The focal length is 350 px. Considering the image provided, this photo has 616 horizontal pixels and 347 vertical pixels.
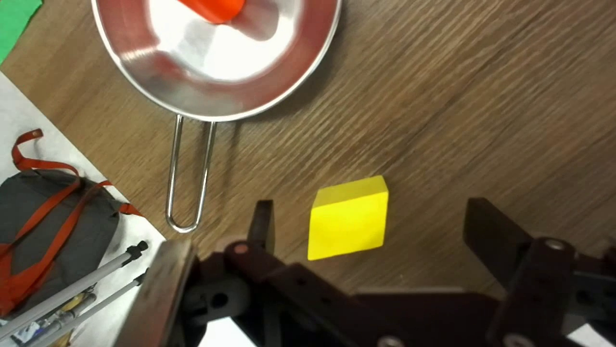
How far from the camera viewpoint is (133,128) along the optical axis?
23.2cm

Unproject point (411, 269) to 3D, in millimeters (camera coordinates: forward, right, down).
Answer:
(221, 64, 59)

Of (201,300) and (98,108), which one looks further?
(98,108)

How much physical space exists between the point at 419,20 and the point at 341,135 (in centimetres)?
7.6

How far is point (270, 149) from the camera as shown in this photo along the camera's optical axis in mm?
221

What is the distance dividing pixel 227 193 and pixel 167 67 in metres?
0.085

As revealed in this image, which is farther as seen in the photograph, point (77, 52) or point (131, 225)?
point (131, 225)

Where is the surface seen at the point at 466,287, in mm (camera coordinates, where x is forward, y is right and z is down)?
(217, 97, 70)

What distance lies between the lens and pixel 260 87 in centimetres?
20.3

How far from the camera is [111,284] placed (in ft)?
3.538

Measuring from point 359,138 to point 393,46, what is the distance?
5.5 centimetres

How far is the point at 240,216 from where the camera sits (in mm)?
232

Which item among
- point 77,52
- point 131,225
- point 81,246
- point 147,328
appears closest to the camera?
point 147,328

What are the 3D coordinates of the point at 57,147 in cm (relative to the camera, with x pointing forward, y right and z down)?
(104.1, -74.2, -8.0)

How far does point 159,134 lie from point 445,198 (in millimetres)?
184

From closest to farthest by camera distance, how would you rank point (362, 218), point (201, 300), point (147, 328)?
point (147, 328) < point (201, 300) < point (362, 218)

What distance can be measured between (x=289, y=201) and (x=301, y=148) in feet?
0.114

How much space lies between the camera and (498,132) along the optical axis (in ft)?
0.651

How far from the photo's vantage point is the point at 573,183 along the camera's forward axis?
197 millimetres

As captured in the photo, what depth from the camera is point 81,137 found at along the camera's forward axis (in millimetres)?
239

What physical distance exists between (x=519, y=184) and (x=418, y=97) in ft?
0.248

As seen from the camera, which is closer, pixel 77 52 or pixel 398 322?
pixel 398 322

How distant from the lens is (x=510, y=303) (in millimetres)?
81
